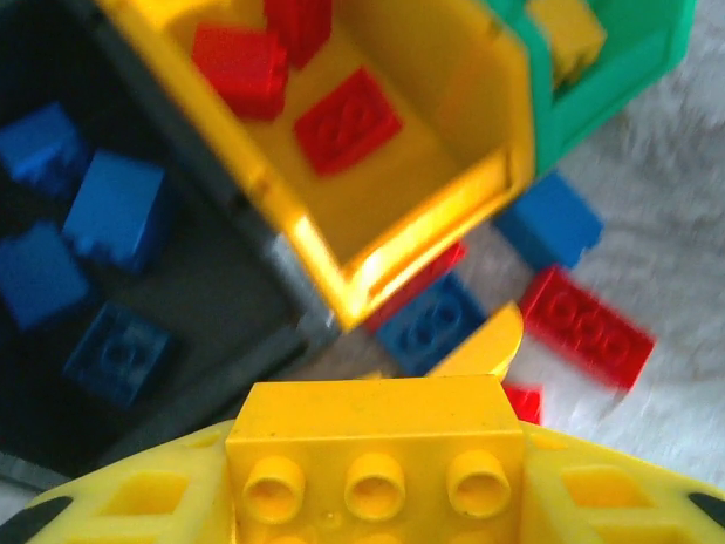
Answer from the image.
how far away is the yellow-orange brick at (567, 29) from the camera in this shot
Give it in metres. About 0.243 metres.
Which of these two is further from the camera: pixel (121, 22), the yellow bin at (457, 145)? The yellow bin at (457, 145).
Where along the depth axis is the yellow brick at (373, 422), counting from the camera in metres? About 0.074 metres.
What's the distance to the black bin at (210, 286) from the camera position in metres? About 0.228 metres.
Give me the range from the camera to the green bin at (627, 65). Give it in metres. About 0.232 metres.
